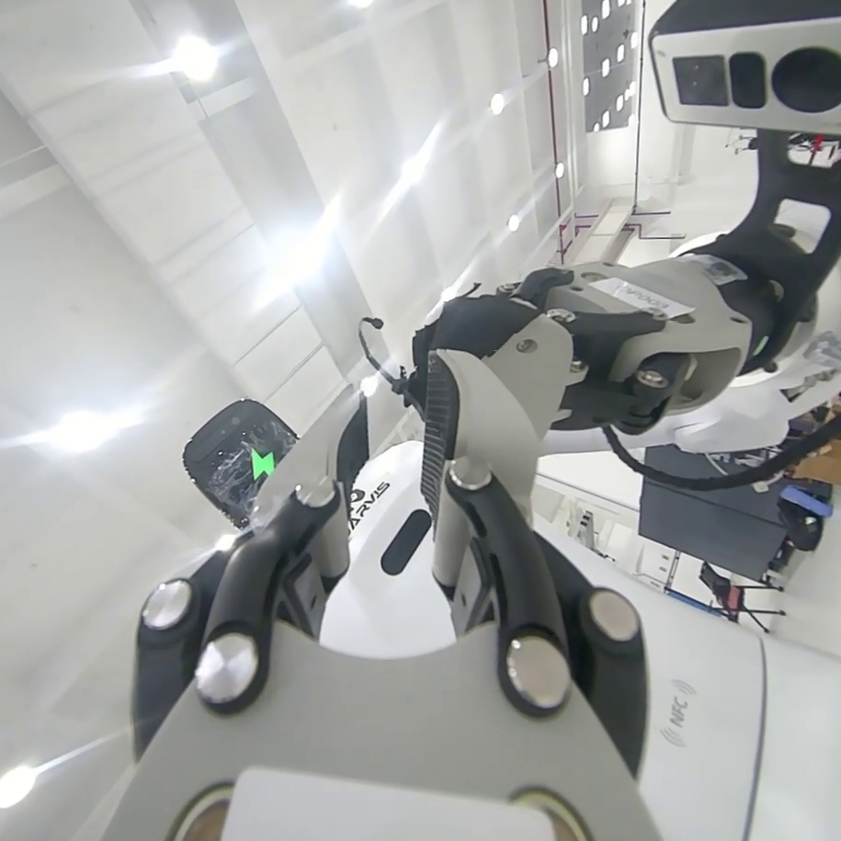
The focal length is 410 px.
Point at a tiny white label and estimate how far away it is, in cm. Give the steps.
Position in the image: (621, 289)
Edge pixels: (598, 281), (682, 315)
Size in the image = sqrt((682 - 598)^2 + (315 - 281)^2) = 91 px
Real size ≈ 3.3 cm
Depth = focal length * real size / size in the image = 410 * 3.3 / 91 = 14.9 cm
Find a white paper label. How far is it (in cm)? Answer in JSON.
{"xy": [294, 833], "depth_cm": 4.4}
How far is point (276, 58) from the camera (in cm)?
354.0
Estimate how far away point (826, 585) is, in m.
3.21
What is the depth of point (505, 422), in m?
0.10
